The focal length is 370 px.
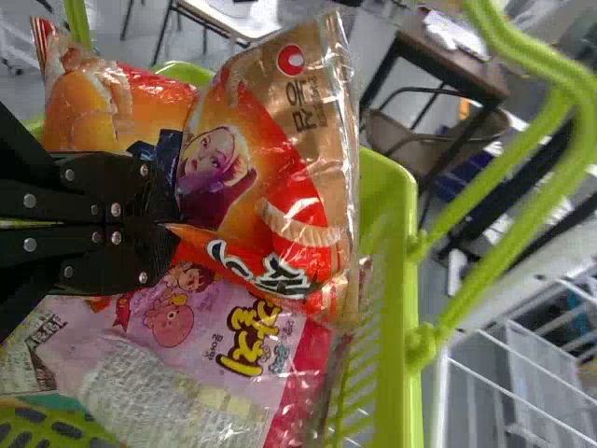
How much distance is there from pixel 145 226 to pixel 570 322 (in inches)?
94.69

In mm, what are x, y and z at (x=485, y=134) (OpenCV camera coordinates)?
(772, -368, 1542)

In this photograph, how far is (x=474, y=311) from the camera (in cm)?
26.8

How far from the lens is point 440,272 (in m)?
1.954

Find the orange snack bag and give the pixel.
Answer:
(275,172)

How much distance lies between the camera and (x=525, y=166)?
1670 mm

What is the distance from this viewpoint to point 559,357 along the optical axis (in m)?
1.693

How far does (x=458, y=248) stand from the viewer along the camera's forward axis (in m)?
2.112

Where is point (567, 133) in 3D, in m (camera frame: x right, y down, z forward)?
(1.074, -0.358, 1.476)

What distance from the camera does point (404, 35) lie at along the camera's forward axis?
98.2 cm

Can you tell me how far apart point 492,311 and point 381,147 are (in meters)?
1.474

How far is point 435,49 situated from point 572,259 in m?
0.931

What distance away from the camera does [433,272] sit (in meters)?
1.935

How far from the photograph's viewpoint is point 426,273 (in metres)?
1.910
